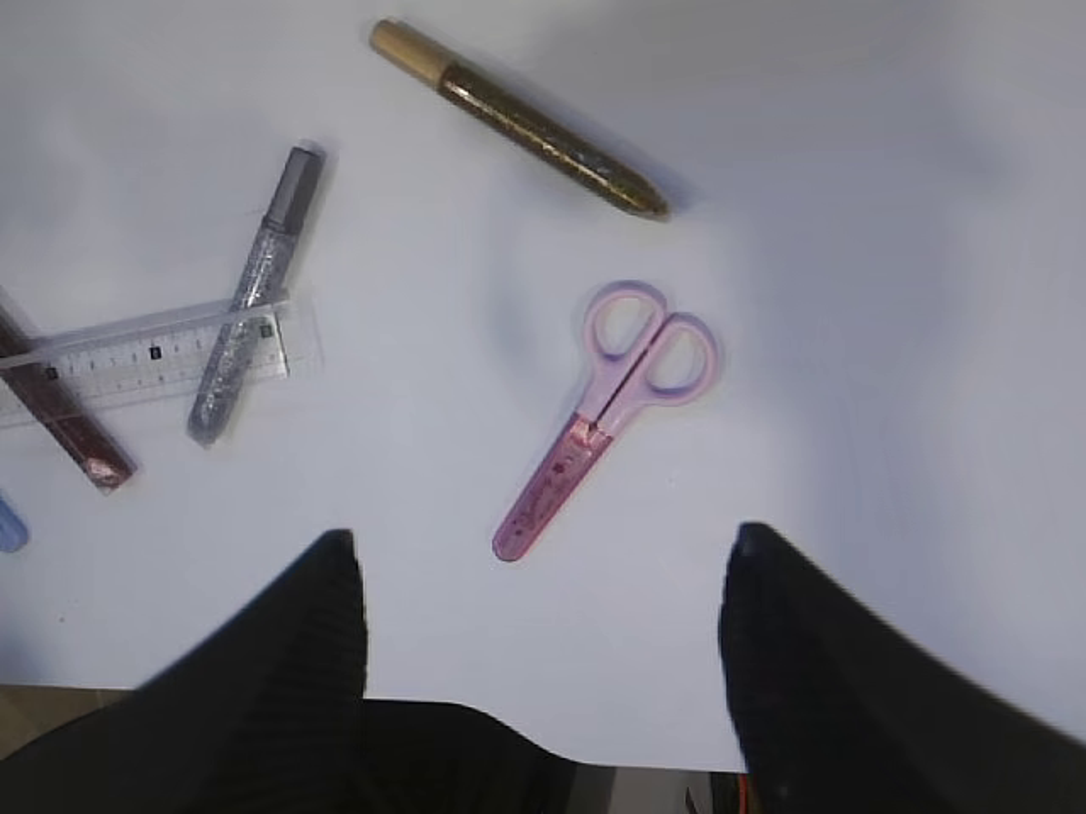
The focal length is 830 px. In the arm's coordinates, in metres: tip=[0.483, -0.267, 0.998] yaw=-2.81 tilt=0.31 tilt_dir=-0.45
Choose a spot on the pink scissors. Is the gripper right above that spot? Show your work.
Pink scissors: at (603, 418)
Spot straight below the gripper: (645, 332)
Gap right in the picture: about -0.015 m
Gap up in the picture: about -0.034 m
Picture right, in the arm's axes = (cos(yaw), sin(yaw)) = (cos(-2.81), sin(-2.81)) = (-0.946, -0.326)
Picture up, in the arm's axes = (-sin(yaw), cos(yaw)) = (0.326, -0.946)
Move = gap right * picture right + gap up * picture up = -0.015 * (-0.946, -0.326) + (-0.034) * (0.326, -0.946) = (0.003, 0.037) m
New position = tip + move = (0.483, -0.267) + (0.003, 0.037) = (0.486, -0.230) m
Length of the move = sqrt(0.003^2 + 0.037^2) = 0.037 m
Lined up (within 0.02 m)? 0.037 >= 0.02, so no
